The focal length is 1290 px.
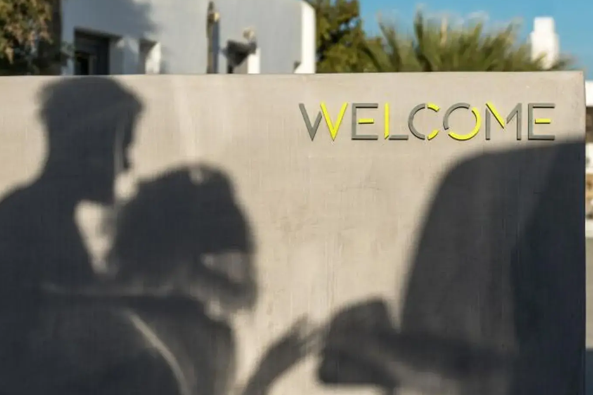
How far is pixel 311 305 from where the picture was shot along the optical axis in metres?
5.21

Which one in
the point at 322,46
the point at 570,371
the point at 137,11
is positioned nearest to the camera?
the point at 570,371

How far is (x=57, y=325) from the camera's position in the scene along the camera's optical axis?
17.8 feet

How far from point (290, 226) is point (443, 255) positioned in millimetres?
631

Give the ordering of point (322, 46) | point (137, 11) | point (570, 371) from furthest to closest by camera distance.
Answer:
point (322, 46) > point (137, 11) > point (570, 371)

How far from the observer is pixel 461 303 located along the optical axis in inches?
199

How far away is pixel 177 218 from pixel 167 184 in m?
0.14

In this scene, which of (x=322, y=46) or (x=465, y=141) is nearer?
(x=465, y=141)

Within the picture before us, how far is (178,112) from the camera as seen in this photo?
5.31 meters

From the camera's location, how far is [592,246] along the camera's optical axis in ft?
54.6

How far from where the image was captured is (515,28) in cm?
1800

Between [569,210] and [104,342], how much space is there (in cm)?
196

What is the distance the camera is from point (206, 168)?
5.28m

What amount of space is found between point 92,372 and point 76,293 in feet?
1.07

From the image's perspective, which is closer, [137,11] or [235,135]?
[235,135]

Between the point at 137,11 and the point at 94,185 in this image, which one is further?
the point at 137,11

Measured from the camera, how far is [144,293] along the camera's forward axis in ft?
17.5

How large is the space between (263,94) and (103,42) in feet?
39.7

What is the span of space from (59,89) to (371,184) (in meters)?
1.35

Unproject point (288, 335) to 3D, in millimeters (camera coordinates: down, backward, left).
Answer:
(550, -5223, 28)

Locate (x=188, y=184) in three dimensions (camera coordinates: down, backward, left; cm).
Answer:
(-5, -530, 43)

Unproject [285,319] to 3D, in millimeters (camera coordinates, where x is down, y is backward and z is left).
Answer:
(489, -5225, 41)

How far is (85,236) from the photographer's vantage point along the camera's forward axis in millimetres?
5383
